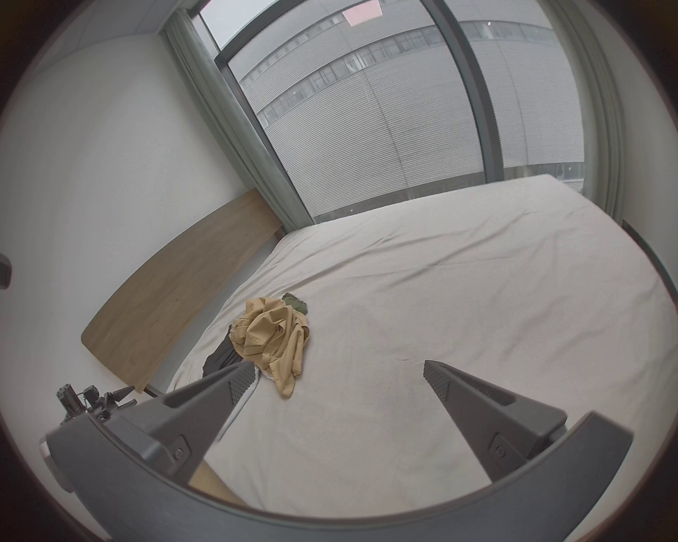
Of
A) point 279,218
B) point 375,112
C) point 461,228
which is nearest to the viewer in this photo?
point 461,228

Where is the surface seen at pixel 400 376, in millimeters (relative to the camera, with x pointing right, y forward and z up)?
(133, 348, -225)

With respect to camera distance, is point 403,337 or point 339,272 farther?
point 339,272

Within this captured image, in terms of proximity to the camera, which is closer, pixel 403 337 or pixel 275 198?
pixel 403 337

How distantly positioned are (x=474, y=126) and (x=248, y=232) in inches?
66.09

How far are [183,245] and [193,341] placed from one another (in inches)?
21.23

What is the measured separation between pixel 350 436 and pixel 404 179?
1.372 meters

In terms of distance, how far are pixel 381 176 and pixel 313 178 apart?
519mm

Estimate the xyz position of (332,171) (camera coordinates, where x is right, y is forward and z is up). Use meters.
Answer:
(-0.048, 1.256, 0.746)

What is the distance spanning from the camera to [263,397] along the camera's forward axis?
432 mm

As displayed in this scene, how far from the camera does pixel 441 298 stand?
17.59 inches

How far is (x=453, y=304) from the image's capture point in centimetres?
41.6

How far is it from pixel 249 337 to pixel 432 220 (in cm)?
85.9

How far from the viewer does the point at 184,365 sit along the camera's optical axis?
0.646 m

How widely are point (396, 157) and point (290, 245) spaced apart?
37.50 inches

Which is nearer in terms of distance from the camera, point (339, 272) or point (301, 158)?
point (339, 272)

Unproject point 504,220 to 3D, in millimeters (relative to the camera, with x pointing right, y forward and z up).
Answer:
(650, 547, 202)

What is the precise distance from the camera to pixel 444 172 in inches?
40.95

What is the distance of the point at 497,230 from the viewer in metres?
0.525

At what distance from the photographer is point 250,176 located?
1.242 m

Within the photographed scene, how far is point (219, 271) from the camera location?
99.8 cm

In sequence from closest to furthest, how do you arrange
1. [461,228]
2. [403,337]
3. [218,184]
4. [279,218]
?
1. [403,337]
2. [461,228]
3. [218,184]
4. [279,218]

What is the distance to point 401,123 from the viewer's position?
0.924 metres
